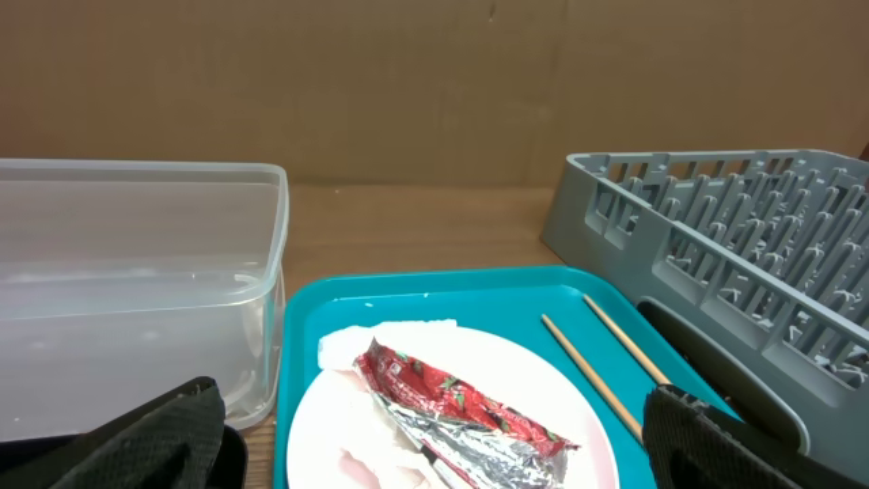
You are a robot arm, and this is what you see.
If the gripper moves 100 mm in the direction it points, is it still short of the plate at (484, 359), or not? Yes
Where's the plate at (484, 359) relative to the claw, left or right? Right
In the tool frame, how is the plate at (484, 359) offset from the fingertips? 36 mm right, then 143 mm down, then 182 mm forward
